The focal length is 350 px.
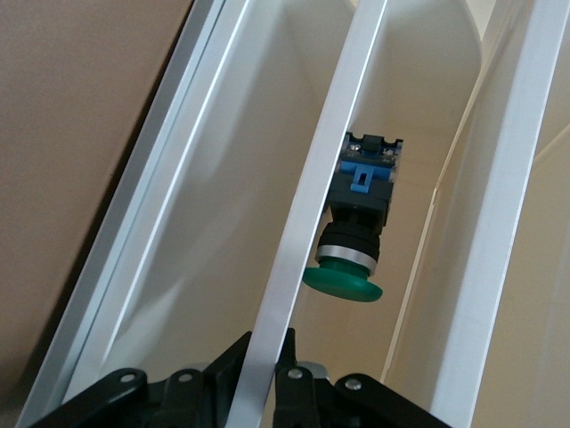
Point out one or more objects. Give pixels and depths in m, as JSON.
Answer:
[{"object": "green-capped button", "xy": [351, 241], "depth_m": 0.153}]

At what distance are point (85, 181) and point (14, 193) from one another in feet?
0.087

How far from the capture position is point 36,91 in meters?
0.115

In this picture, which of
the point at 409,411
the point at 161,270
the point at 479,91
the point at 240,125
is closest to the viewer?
the point at 409,411

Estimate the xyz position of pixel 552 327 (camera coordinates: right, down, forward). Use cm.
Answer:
(16.5, 6.8, 21.3)

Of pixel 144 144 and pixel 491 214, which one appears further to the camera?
pixel 144 144

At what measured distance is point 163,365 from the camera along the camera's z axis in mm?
194

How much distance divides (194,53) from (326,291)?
0.412 ft

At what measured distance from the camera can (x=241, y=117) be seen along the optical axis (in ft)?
0.632

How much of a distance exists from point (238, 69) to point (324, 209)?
0.086 metres

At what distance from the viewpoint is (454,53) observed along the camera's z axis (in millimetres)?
206

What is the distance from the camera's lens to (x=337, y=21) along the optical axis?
20.1 cm

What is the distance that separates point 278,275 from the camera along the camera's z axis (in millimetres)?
130

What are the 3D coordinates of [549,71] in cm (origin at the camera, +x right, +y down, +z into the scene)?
(9.5, -5.3, 12.4)

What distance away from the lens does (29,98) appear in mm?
113

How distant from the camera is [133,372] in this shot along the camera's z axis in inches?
4.32

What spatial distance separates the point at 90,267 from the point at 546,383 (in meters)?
0.256

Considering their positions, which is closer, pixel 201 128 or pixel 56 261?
pixel 56 261
